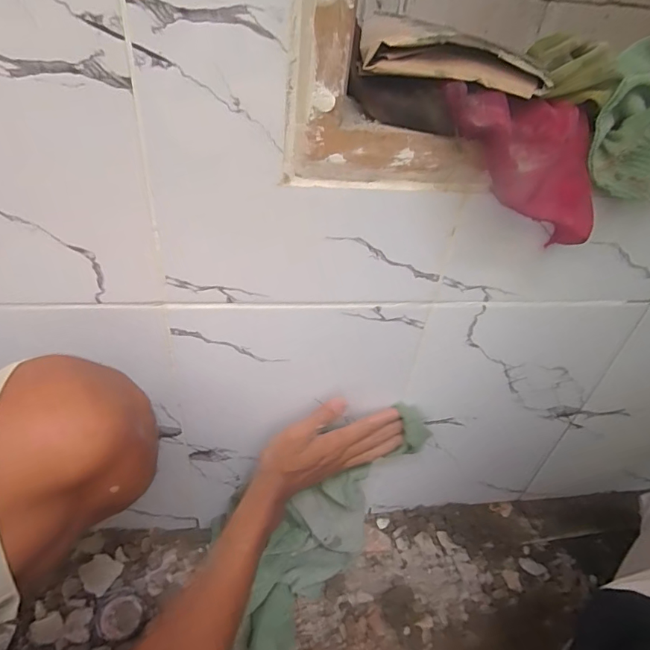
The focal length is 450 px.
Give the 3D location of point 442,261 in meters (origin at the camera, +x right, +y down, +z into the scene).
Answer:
(0.109, -0.059, 0.417)

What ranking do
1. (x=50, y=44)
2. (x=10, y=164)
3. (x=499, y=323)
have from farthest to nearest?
(x=499, y=323) > (x=10, y=164) > (x=50, y=44)

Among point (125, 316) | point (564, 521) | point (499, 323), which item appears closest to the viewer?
point (125, 316)

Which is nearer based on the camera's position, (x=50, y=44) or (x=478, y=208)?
(x=50, y=44)

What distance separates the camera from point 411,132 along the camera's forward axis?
0.35m

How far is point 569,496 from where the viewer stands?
2.489 ft

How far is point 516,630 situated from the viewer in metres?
0.62

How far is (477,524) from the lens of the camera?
27.40 inches

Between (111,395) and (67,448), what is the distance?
44 mm

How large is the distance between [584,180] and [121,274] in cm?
38.9

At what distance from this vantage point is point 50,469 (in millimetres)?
265

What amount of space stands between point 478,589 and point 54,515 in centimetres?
59.5

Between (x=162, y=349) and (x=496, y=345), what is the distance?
0.35 meters

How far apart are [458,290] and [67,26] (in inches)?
14.24

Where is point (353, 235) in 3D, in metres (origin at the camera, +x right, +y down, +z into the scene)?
(0.025, -0.077, 0.386)

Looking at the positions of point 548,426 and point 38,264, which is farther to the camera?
point 548,426

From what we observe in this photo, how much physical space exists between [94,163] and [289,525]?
1.633 feet

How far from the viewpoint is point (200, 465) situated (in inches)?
21.64

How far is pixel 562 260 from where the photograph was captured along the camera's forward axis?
43.2 cm

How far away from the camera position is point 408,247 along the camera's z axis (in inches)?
15.81

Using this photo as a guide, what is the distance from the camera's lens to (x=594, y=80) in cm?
33.6

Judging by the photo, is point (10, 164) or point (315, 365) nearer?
point (10, 164)

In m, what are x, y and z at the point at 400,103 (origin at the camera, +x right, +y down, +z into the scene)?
(0.057, -0.166, 0.336)
